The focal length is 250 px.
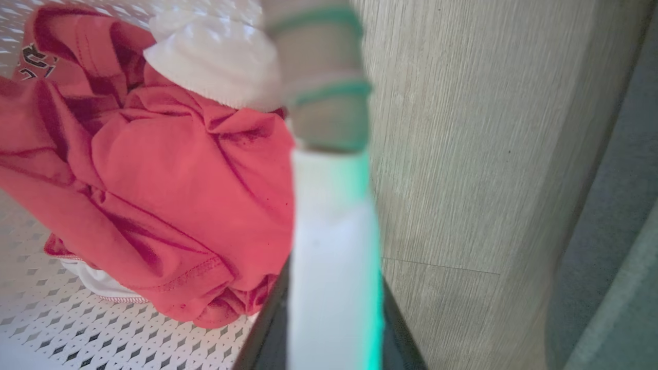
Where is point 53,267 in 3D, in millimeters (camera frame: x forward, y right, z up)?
(225, -256, -80)

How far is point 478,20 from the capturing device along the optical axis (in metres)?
0.18

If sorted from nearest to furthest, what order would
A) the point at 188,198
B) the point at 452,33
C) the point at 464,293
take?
the point at 188,198, the point at 452,33, the point at 464,293

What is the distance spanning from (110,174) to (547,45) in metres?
0.31

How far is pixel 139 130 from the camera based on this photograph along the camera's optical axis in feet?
0.50

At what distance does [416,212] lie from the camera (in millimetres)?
229

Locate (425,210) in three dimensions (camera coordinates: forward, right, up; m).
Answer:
(0.227, 0.087, -0.025)

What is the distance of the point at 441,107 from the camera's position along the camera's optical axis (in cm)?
20.4

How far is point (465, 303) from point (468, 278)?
2.8cm

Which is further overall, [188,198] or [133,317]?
[133,317]

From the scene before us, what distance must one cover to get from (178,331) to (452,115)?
28.1 cm

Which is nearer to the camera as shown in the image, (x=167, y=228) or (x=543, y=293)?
(x=167, y=228)

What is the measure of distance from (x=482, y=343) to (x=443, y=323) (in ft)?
0.14

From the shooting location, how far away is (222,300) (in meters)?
0.19

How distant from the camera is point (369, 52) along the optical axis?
20.7cm

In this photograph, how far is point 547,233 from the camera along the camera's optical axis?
0.687ft

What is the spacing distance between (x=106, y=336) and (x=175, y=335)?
0.168ft

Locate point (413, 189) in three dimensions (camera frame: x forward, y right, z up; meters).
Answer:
(0.225, 0.076, -0.006)

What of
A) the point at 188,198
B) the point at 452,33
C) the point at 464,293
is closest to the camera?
the point at 188,198

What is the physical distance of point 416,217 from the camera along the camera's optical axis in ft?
0.76

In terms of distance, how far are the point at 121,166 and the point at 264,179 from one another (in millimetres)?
87

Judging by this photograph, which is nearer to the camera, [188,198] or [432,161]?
[188,198]

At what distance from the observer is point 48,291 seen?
21.1 cm
